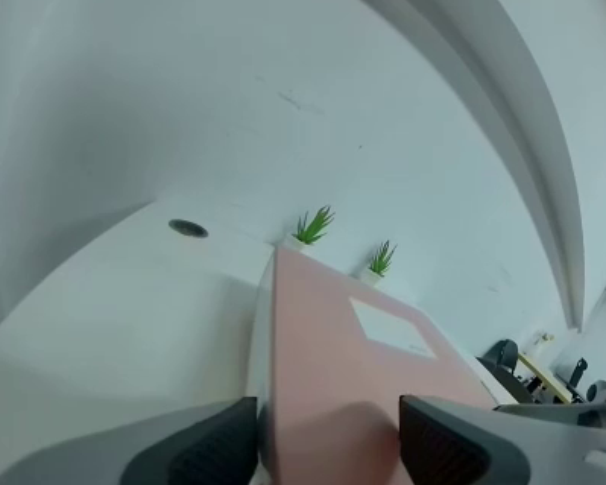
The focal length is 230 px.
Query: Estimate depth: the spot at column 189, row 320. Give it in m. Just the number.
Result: 0.22
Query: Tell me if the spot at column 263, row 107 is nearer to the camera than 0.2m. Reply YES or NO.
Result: NO.
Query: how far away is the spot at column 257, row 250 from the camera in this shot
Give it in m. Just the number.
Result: 0.46
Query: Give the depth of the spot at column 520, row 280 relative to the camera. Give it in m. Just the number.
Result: 0.89
